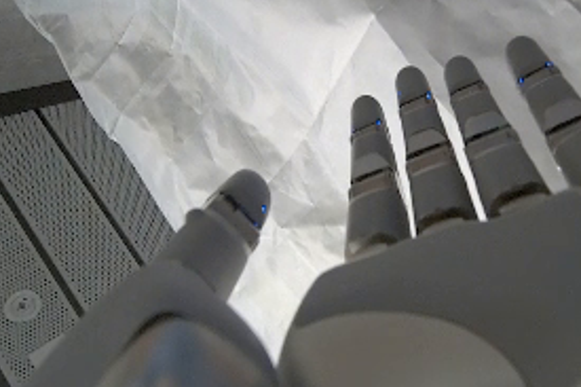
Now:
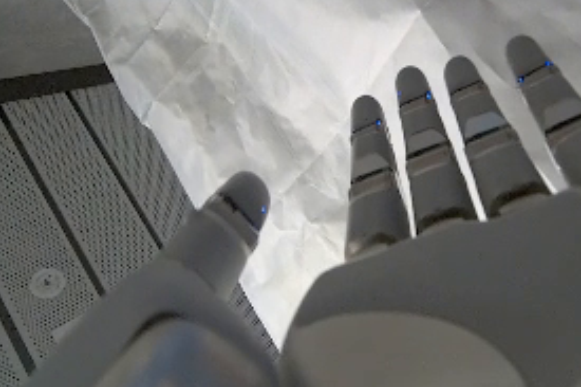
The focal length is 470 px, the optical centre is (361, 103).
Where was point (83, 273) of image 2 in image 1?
[60, 294]
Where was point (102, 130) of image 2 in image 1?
[74, 147]
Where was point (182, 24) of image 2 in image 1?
[146, 37]
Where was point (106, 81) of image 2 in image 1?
[74, 97]
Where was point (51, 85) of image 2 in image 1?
[18, 104]
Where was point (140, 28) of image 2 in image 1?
[104, 43]
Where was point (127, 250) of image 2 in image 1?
[105, 267]
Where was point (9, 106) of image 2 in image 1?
out of view
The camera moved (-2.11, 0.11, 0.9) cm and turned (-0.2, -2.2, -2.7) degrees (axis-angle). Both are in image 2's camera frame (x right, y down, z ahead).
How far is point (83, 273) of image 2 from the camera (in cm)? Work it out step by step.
Same point in image 1: (60, 294)
Lens distortion: small, but non-square pixels can throw off triangulation
Depth by eye ~ 122.7 cm
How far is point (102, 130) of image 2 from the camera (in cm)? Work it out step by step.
Same point in image 1: (74, 147)
Lens distortion: small
Without the rotation = (74, 147) rotated by (0.2, 2.2, 2.7) degrees = (97, 132)
Disparity in x = 97 - 102 = -5 px, too small to triangulate
Depth by eye ~ 151.3 cm
